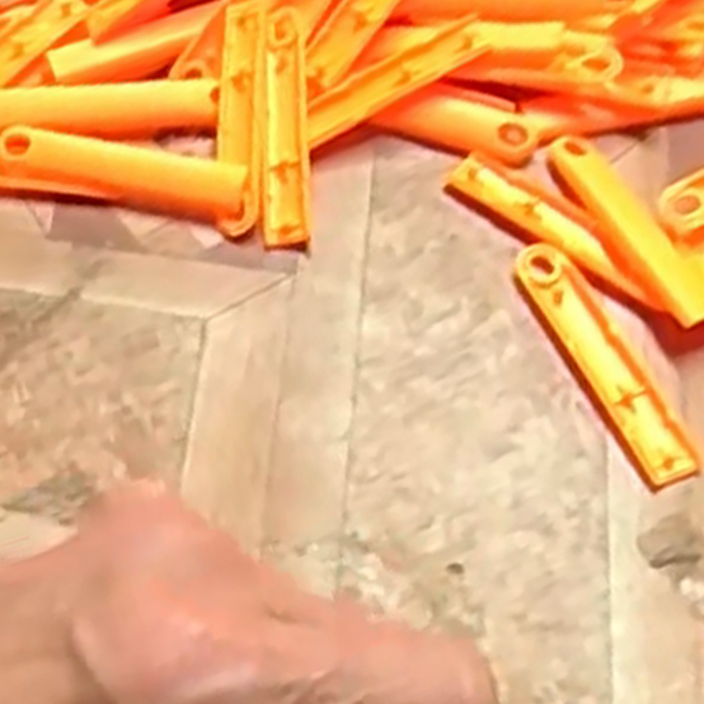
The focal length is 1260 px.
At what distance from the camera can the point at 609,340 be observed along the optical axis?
1.113 ft

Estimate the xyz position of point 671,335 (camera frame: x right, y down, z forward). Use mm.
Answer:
(84, -4, 343)

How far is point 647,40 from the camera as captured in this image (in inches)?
15.07

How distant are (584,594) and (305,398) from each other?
0.286 ft

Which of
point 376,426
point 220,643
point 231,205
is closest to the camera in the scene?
point 220,643

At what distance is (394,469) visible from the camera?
1.057ft

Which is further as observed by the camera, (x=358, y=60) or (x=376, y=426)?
(x=358, y=60)

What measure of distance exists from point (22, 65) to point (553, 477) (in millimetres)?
206

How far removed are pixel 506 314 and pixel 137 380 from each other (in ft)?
0.335

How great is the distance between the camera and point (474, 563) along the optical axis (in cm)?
30.9

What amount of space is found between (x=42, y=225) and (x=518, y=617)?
0.582ft

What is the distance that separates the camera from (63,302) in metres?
0.352

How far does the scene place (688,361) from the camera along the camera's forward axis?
0.342 meters

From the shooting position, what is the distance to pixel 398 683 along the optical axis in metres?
0.188

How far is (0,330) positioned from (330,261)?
3.73 inches

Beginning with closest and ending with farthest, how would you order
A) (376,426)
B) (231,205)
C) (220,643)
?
1. (220,643)
2. (376,426)
3. (231,205)

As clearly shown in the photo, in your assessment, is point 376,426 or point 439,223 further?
point 439,223

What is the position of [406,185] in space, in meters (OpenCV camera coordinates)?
(0.015, -0.048, 0.373)

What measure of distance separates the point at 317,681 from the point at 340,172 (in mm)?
218

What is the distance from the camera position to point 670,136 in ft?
1.253

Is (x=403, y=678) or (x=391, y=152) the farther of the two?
(x=391, y=152)

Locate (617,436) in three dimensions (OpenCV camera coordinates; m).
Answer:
(0.067, 0.022, 0.327)

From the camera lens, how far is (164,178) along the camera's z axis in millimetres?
370
